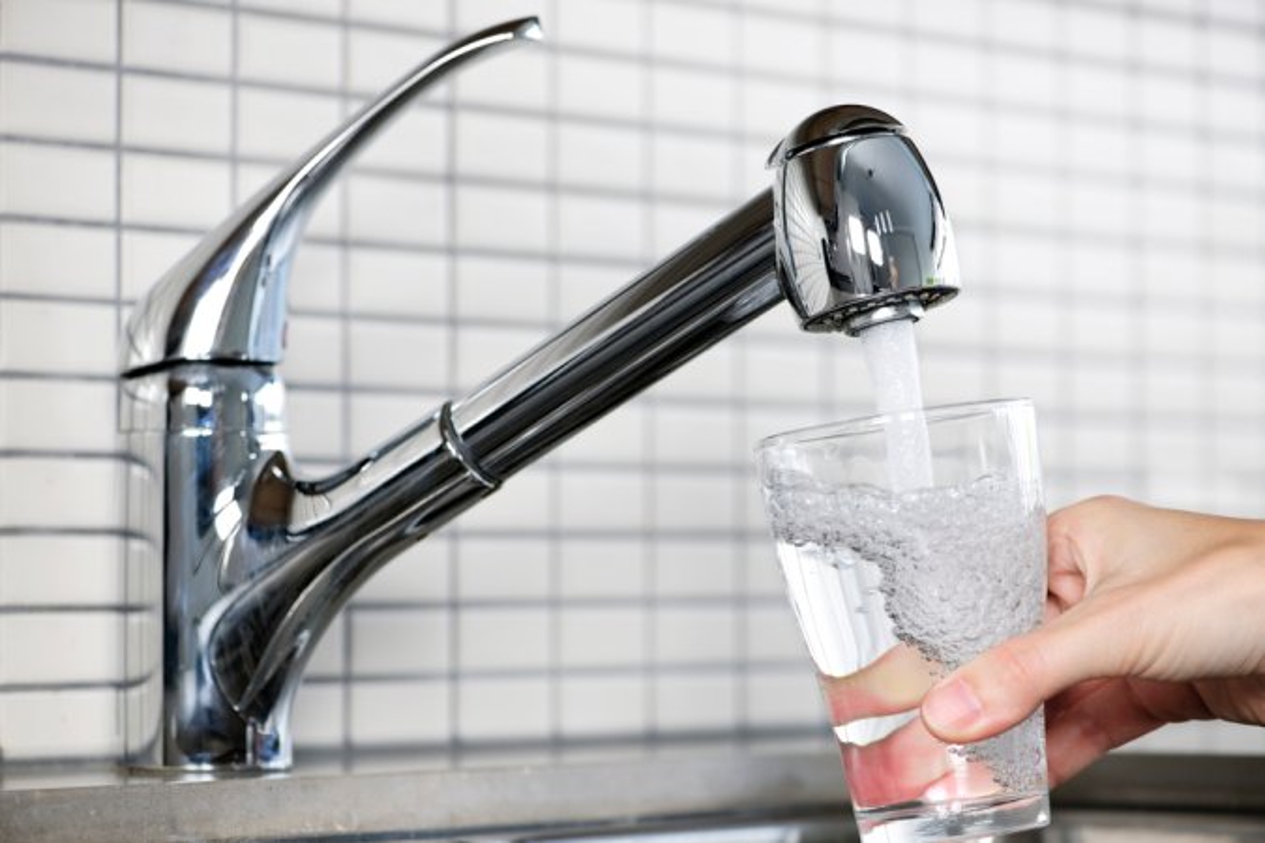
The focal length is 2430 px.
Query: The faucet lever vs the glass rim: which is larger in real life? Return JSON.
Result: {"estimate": "faucet lever"}
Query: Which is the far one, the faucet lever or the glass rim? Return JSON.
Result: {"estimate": "faucet lever"}
